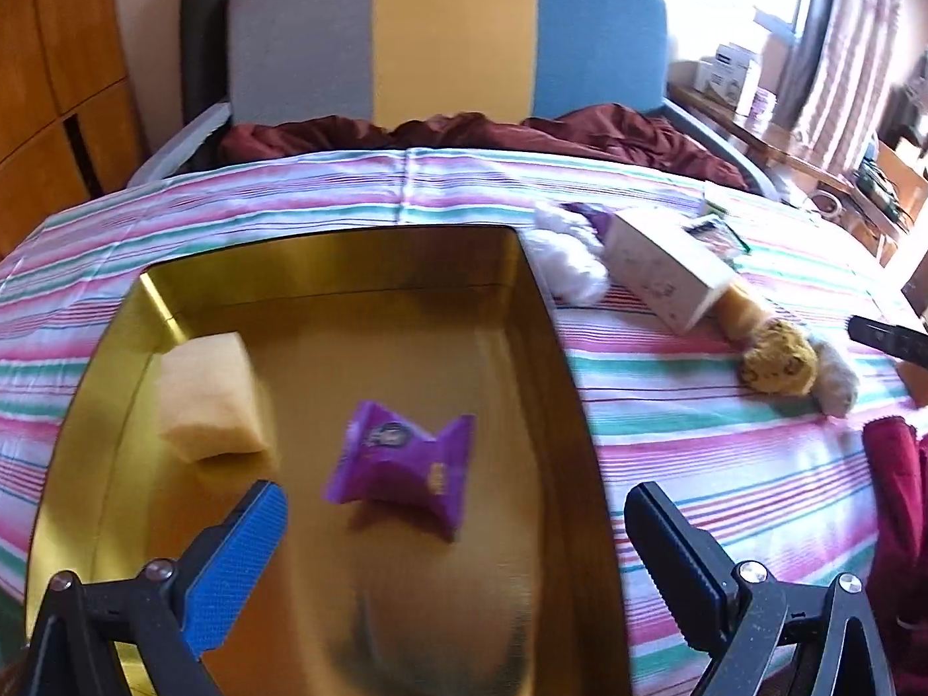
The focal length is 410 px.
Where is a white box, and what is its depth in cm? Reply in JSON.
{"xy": [650, 254], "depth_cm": 27.3}
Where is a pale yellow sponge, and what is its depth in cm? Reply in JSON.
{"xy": [209, 413], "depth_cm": 17.9}
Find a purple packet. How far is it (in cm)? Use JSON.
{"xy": [389, 461], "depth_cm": 16.9}
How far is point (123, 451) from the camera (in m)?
0.196
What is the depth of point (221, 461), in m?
0.200
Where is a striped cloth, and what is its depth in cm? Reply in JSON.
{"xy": [771, 475], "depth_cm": 20.0}
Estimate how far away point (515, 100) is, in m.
0.823
